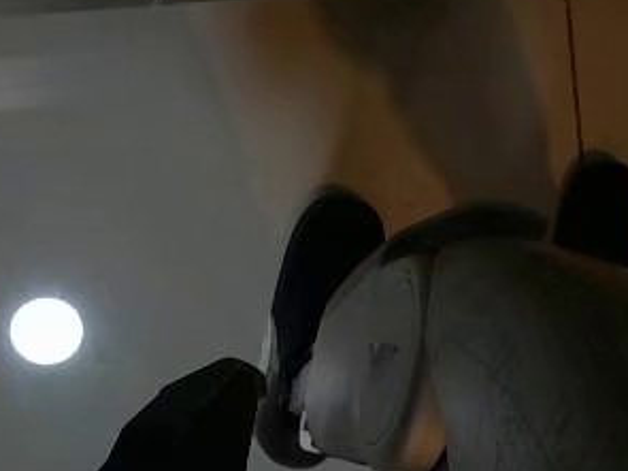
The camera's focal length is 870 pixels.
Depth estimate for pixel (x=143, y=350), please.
about 0.602 meters
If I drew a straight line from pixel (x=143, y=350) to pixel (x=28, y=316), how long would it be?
about 0.074 meters
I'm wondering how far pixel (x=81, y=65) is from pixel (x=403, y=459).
about 0.383 meters
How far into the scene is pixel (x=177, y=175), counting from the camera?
about 0.588 meters
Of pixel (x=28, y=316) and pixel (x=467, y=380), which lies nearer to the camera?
pixel (x=467, y=380)
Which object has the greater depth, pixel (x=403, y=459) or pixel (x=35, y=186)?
pixel (x=35, y=186)
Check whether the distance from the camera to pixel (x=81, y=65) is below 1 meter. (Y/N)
Y
